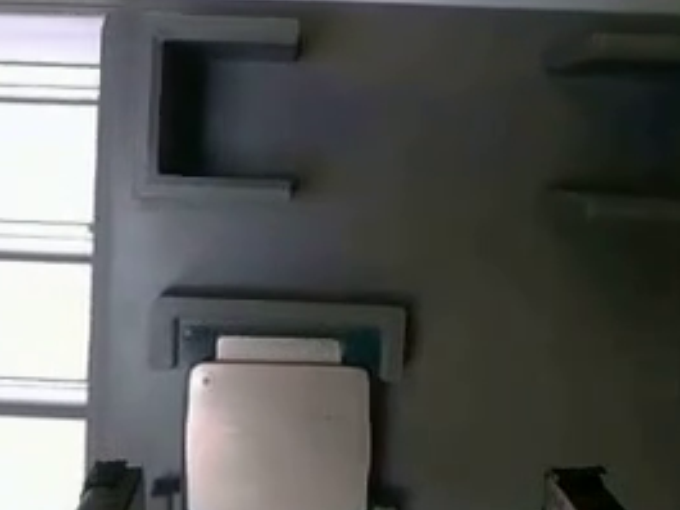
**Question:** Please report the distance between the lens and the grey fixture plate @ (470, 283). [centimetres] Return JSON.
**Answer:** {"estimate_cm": 24.8}

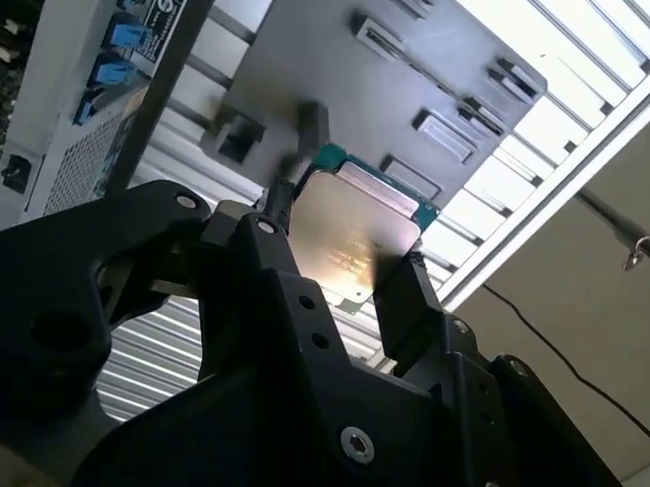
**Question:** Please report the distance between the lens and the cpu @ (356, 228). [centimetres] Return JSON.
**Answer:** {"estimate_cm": 13.7}

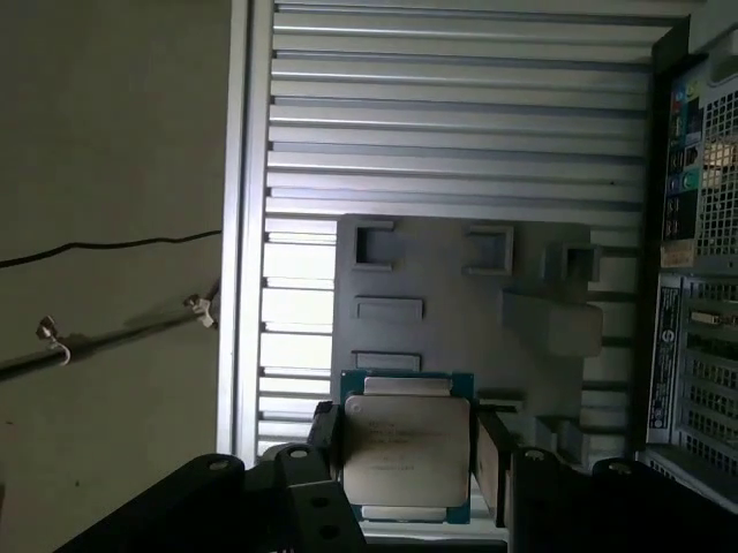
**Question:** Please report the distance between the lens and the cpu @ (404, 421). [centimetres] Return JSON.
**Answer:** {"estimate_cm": 15.4}

